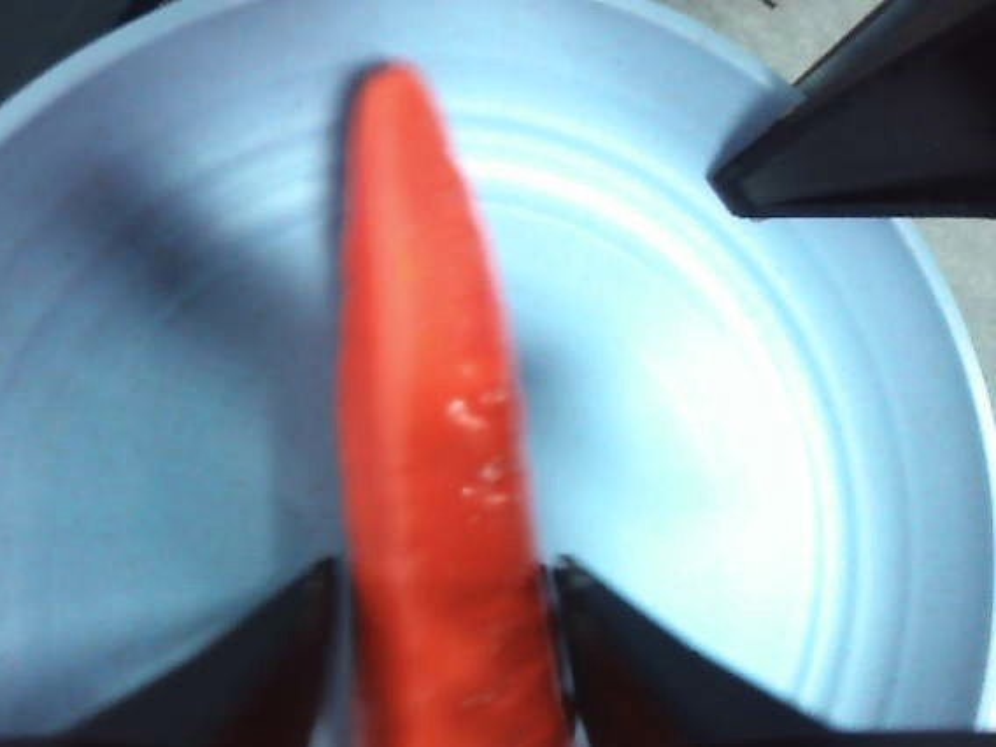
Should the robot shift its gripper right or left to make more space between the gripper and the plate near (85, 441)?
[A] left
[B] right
B

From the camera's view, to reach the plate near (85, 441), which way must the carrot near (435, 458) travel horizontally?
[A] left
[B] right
A

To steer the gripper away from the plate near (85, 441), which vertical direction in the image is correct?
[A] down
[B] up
A

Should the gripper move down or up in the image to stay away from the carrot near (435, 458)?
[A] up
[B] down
B

